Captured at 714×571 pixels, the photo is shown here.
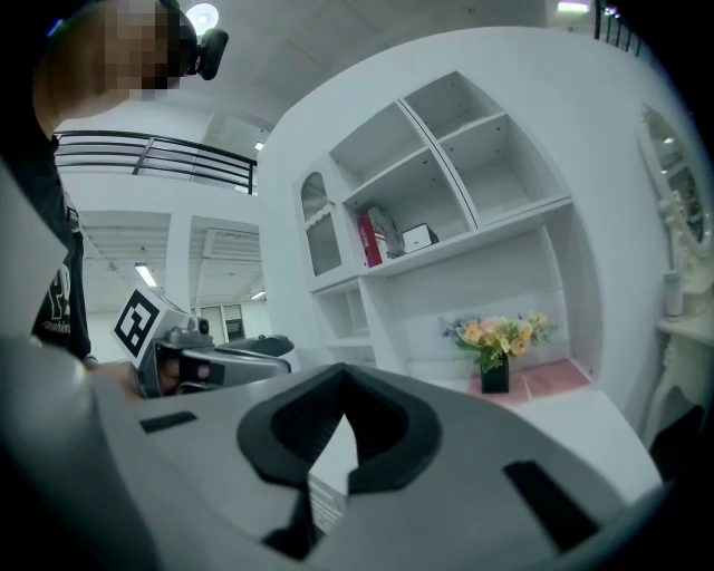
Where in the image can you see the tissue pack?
[333, 477]

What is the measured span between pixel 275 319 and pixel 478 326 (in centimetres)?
166.7

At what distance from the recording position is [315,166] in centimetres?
75.2

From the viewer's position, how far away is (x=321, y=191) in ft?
2.39

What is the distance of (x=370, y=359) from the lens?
0.88 metres

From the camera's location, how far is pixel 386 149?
0.73 meters

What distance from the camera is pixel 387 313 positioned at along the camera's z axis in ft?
2.33

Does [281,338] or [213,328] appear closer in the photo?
[281,338]

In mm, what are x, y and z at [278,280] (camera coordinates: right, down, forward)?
(-675, -40, 1514)

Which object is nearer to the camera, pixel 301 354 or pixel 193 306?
pixel 301 354

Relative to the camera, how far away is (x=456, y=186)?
1.295 ft

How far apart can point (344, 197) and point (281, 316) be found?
4.044 ft

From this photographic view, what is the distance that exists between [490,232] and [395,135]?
2.151 ft

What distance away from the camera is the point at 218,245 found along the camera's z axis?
227.5 centimetres

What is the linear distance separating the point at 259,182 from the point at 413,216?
2217 mm

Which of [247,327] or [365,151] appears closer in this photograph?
[365,151]

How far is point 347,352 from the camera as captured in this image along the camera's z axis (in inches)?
33.02

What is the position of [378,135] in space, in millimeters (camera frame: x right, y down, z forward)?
(133, -703, 638)
